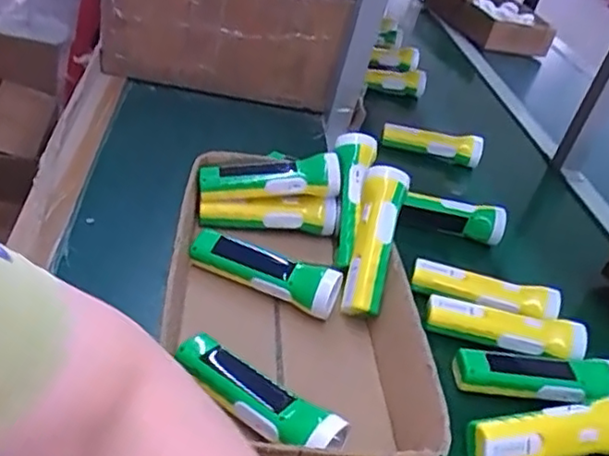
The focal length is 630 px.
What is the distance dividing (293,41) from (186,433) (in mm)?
867

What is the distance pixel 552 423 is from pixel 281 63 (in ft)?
2.417

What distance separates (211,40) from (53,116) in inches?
43.37

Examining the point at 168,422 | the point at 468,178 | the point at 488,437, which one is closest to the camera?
the point at 168,422

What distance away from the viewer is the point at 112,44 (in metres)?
1.060

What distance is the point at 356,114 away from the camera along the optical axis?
1111mm

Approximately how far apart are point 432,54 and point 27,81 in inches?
51.42

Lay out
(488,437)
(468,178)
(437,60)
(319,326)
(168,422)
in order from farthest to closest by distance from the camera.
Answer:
(437,60), (468,178), (319,326), (488,437), (168,422)

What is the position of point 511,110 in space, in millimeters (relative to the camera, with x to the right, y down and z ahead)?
(512, -292, 1606)

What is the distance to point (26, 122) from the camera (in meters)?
1.964

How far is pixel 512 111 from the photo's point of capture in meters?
1.606

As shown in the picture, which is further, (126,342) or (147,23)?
(147,23)

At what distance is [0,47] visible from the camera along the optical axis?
1.969 meters

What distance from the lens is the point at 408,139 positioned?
1.116 meters

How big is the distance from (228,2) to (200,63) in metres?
0.112

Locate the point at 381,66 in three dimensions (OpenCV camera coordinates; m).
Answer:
(0.170, -0.361, 1.424)

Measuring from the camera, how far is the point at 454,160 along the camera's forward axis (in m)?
1.136

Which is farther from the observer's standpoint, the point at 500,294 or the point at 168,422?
the point at 500,294

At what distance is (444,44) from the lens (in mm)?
1959

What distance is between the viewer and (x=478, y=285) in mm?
771

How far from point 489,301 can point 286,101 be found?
0.552 metres

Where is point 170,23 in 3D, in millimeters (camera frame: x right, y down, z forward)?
(-222, -340, 1040)
